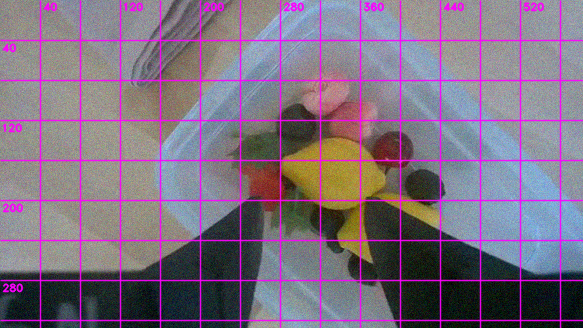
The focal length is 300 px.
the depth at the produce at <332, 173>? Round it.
14 centimetres
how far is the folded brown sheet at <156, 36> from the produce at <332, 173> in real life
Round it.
14 centimetres
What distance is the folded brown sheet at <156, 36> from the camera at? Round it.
18 centimetres
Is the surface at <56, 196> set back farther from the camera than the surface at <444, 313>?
Yes
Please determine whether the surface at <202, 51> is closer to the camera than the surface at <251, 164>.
No
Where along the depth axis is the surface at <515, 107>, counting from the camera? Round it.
18 centimetres
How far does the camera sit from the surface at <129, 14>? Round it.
19 centimetres
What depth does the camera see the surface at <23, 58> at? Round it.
22 centimetres
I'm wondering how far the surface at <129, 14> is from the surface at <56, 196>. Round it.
15 centimetres
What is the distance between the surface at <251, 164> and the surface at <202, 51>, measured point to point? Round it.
9 centimetres
